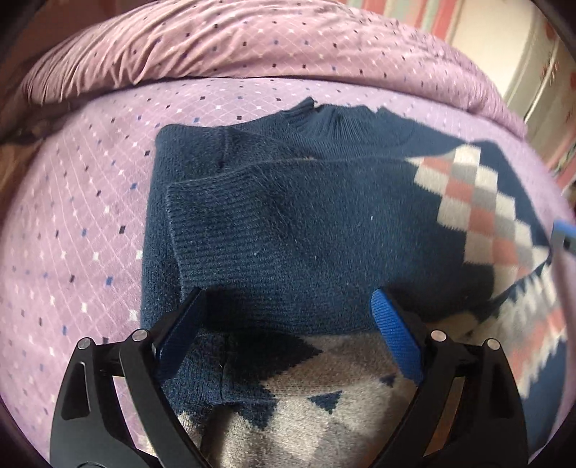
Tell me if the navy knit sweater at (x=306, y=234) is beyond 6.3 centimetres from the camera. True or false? True
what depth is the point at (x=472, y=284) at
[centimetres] 12.5 centimetres
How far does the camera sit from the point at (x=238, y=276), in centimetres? 11.6 centimetres
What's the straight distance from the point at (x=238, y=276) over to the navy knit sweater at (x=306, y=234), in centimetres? 4.8 centimetres
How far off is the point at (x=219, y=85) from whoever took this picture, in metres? 0.281 metres
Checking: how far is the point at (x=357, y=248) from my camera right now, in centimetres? 13.7 centimetres
